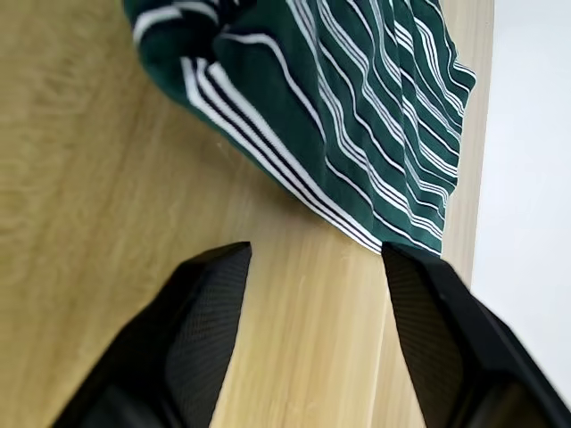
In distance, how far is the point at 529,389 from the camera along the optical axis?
4.9 cm

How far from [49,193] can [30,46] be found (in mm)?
41

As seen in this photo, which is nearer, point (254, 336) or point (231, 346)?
point (231, 346)

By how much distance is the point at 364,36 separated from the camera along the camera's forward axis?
6.26 inches

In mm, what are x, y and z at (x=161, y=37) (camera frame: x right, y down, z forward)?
(-40, -58, 81)

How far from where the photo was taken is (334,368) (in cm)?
17.9

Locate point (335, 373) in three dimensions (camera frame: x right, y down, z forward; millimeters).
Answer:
(28, 95, 180)

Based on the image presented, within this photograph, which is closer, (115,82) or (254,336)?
(115,82)

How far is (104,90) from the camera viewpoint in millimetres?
87

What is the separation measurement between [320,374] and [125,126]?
6.44 inches

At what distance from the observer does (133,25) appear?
0.288ft

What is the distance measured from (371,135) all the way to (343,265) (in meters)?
0.09

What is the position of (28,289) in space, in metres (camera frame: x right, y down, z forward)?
(-0.075, 0.017, 0.076)

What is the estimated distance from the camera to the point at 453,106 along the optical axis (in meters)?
0.29

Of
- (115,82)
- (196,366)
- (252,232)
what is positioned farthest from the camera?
(252,232)

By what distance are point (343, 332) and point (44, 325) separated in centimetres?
15.6

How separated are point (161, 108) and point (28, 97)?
0.04 meters

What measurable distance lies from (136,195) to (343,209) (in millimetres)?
112

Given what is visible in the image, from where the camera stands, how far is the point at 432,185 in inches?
11.18

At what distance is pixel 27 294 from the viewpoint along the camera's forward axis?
75mm

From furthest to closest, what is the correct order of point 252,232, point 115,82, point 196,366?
point 252,232 → point 115,82 → point 196,366

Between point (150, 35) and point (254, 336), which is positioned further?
point (254, 336)

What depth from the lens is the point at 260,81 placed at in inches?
3.84
